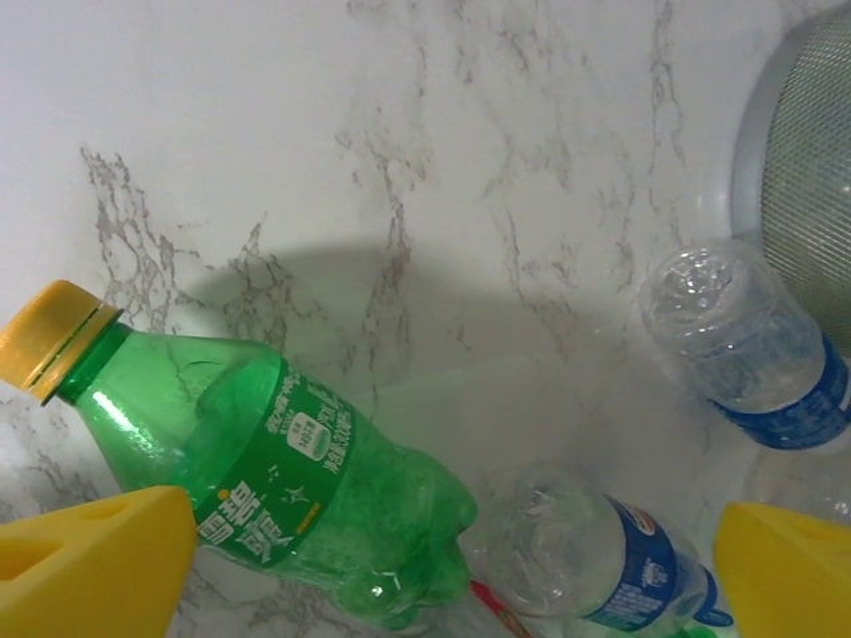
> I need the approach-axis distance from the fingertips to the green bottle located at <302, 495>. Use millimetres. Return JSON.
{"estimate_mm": 27}
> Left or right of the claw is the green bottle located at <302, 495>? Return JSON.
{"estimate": "left"}
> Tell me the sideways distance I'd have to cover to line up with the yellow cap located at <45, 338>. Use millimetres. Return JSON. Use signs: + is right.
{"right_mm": -93}
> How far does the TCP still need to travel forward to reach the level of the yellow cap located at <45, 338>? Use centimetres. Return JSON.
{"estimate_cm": 4}
